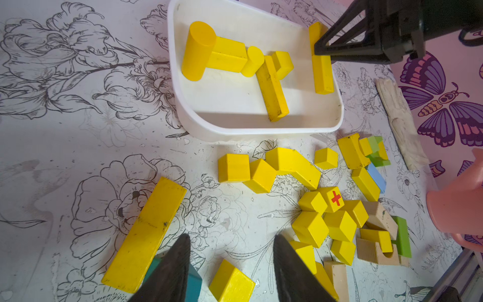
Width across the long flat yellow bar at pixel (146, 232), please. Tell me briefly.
Around 1.2 in, I'd say.
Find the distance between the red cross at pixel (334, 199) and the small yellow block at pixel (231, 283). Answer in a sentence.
I get 7.1 in.
